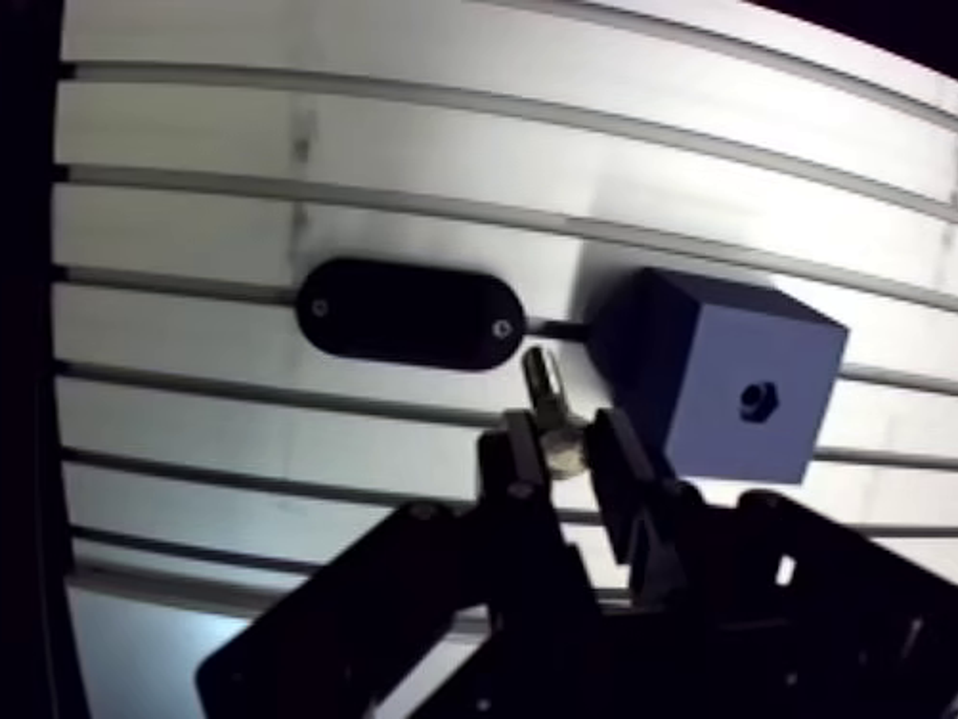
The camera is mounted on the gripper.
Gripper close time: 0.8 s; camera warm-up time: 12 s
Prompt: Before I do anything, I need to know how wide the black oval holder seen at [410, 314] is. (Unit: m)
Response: About 0.045 metres.

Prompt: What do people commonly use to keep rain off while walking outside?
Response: An umbrella or raincoat

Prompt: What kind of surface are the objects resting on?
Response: A pale slotted work surface

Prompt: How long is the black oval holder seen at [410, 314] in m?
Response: About 0.106 metres, I think.

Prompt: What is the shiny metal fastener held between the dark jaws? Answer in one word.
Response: Bolt

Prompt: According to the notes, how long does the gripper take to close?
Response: The gripper takes 0.8 s to close.

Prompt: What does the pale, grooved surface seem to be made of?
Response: It seems to be made of metal, possibly aluminium.

